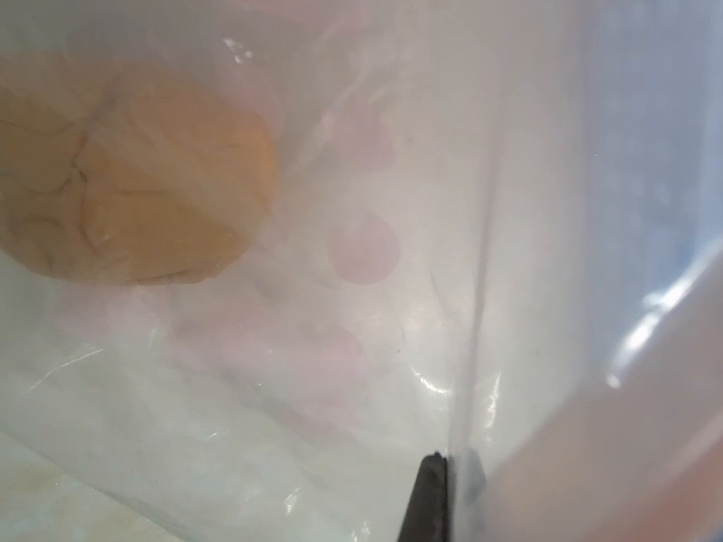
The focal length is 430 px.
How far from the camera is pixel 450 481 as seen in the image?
0.278 ft

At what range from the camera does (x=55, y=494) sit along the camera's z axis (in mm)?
211

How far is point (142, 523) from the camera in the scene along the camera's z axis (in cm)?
22.1

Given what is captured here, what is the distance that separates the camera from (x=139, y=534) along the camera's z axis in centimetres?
22.2
